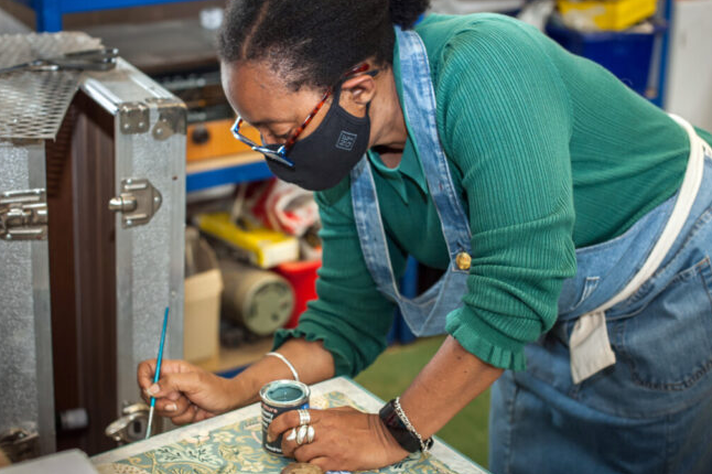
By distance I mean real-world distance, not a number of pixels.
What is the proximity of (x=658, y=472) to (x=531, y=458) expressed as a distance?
0.22 m

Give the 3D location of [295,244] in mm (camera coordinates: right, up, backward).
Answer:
(-179, -21, -2601)

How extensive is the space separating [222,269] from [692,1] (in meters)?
1.96

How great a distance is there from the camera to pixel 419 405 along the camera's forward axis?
3.44ft

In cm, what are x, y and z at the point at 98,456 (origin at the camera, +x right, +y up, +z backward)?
(-30, -26, -102)

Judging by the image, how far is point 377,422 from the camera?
1.05 metres

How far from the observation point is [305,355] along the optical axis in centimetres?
127

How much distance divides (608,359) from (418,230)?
1.09 feet

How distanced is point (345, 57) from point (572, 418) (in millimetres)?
705

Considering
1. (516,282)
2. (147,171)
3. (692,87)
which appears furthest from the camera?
(692,87)

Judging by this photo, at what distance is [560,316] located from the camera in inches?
50.9

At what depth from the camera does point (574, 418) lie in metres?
1.37

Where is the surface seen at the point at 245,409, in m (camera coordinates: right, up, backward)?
(-0.14, -0.23, -1.14)

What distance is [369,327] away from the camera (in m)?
1.35

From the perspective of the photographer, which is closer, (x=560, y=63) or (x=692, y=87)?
(x=560, y=63)

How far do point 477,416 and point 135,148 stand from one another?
170 cm

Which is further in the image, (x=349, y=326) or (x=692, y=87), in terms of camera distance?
(x=692, y=87)

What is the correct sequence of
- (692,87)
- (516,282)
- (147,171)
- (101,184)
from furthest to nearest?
(692,87), (101,184), (147,171), (516,282)

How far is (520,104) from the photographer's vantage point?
95 cm

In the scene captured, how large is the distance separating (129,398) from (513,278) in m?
0.61

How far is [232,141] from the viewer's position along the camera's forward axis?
236 cm

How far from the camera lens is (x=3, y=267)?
1.09 metres

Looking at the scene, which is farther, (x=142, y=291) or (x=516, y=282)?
(x=142, y=291)
